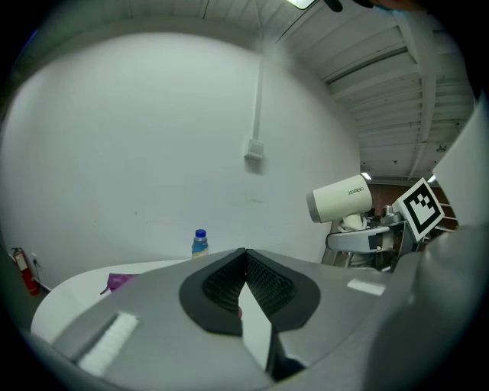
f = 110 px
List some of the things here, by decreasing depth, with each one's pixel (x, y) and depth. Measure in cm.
white electrical box: [254, 148], 56.0 cm
blue bottle: [199, 247], 40.2 cm

